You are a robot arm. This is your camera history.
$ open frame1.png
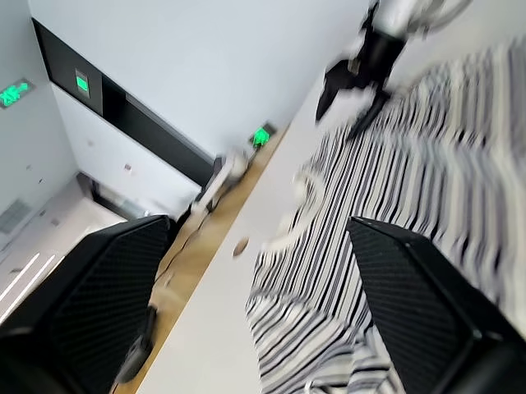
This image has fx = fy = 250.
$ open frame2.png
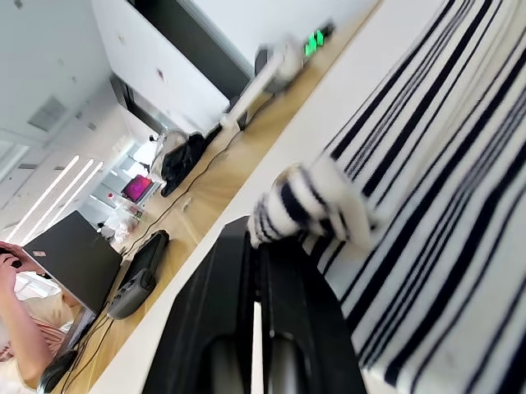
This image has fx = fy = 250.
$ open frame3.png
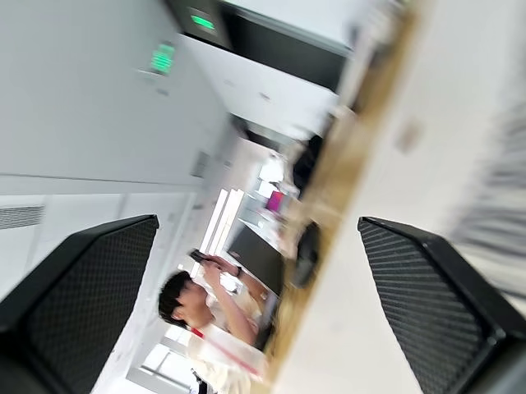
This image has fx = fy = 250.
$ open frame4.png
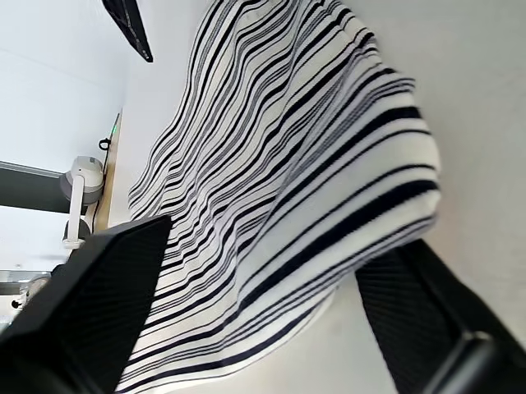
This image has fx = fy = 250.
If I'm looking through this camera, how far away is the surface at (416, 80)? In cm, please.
About 9 centimetres.

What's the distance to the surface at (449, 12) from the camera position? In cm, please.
It's roughly 9 centimetres from the lens.

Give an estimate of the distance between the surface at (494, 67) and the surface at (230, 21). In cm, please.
Best guess: 19 centimetres.

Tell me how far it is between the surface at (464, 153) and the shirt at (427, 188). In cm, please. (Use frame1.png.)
approx 4 centimetres

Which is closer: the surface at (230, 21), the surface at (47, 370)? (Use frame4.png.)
Looks like the surface at (47, 370).

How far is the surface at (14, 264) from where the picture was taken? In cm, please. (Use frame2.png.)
75 centimetres, roughly.

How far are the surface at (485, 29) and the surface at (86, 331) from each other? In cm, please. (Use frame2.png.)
About 88 centimetres.

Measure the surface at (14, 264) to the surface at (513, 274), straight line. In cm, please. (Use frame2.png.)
About 108 centimetres apart.

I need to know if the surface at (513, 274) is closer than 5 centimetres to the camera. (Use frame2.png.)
no

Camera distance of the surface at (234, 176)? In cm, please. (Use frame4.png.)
17 centimetres.

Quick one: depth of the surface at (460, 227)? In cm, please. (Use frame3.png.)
I'd say 19 centimetres.

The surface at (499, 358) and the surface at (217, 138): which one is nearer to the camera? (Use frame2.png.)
The surface at (499, 358), I think.

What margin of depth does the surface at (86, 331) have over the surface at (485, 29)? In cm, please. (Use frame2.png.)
45 centimetres more distance.

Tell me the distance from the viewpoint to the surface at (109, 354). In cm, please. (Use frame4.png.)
Its depth is about 6 centimetres.

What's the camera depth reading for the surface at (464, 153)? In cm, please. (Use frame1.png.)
About 22 centimetres.

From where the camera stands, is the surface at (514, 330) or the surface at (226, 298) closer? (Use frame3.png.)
The surface at (514, 330), by the look of it.

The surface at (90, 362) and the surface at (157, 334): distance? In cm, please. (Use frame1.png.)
60 centimetres

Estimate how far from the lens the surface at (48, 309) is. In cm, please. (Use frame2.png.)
Roughly 91 centimetres.

